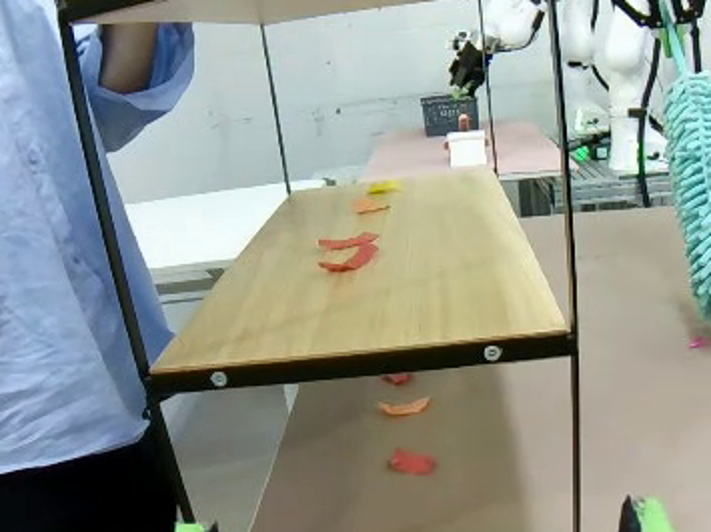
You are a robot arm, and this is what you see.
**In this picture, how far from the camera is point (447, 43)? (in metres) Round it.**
3.50 m

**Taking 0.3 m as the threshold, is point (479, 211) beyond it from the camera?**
yes

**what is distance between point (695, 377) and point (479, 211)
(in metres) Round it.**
0.24 m

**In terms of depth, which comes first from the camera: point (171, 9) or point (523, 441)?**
point (171, 9)

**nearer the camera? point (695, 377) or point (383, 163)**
point (695, 377)

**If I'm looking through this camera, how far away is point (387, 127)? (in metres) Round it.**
3.65 m

